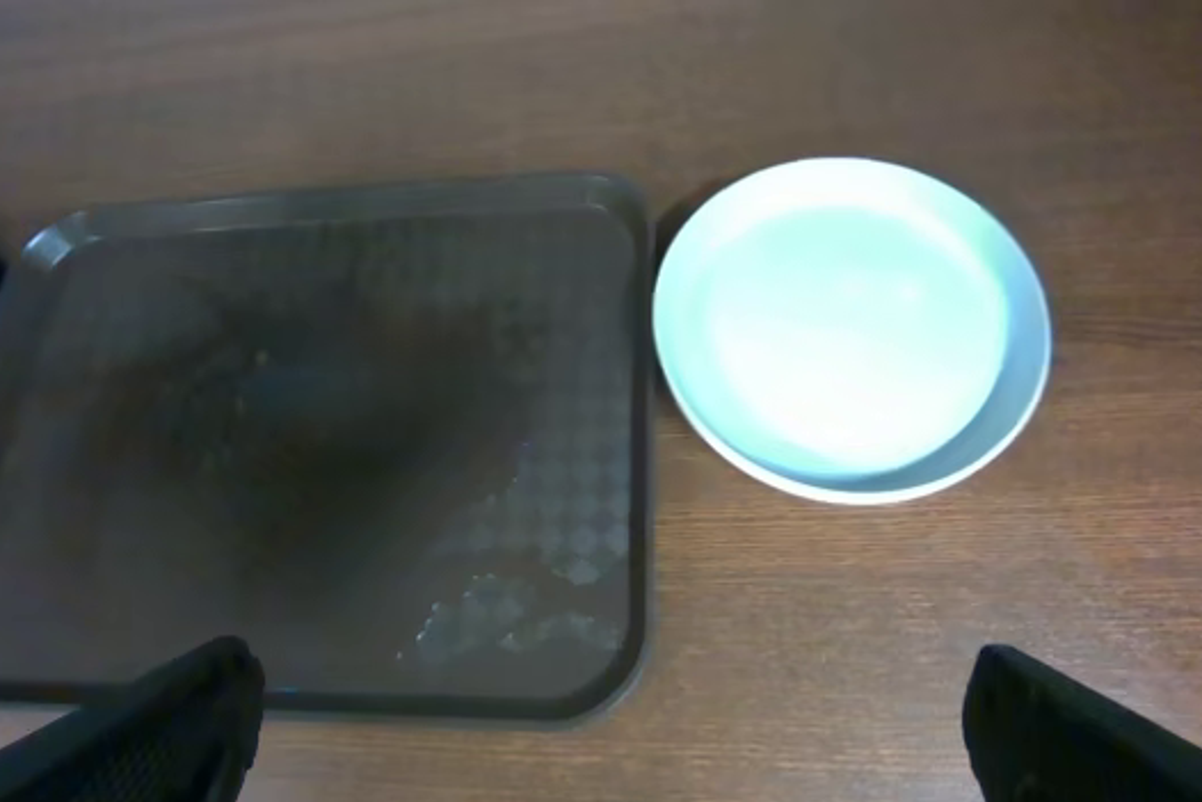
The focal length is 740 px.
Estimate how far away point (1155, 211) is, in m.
0.39
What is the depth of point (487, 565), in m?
0.37
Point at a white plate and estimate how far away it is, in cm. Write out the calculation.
Pixel: (855, 327)
Edges: (654, 330), (1047, 330)
Size in the image = 1047 - 654 = 393 px
Actual size: about 18.8 cm
Distance = focal length * actual size / size in the image = 740 * 18.8 / 393 = 35.4 cm
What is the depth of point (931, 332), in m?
0.38
